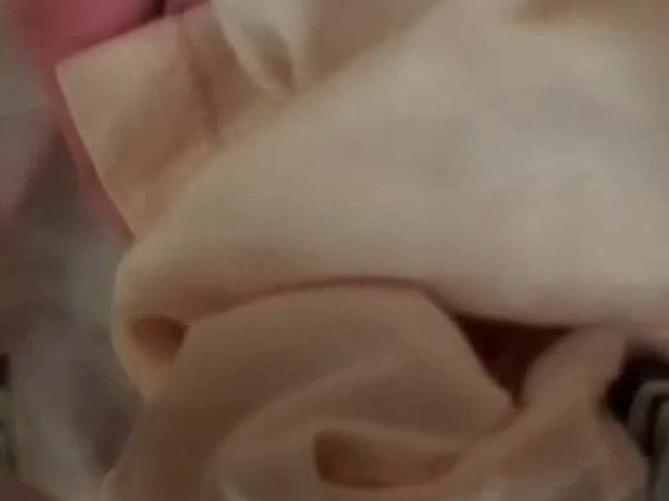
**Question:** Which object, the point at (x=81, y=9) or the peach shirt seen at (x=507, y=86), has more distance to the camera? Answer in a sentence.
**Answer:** Between the point at (x=81, y=9) and the peach shirt seen at (x=507, y=86), the one lying at greater depth is the point at (x=81, y=9).

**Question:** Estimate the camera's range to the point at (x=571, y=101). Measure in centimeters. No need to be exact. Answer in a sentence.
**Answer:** Along the camera's viewing axis, the point at (x=571, y=101) is 14cm out.

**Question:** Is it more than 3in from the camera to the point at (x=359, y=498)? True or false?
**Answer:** true

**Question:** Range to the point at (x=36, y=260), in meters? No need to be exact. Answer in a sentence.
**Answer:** Along the camera's viewing axis, the point at (x=36, y=260) is 0.22m out.

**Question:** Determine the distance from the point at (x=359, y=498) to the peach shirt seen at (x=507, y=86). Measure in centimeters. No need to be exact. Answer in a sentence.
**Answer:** distance from the point at (x=359, y=498) to the peach shirt seen at (x=507, y=86) is roughly 5cm

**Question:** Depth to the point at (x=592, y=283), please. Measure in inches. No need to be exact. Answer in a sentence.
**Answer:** Along the camera's viewing axis, the point at (x=592, y=283) is 6in out.

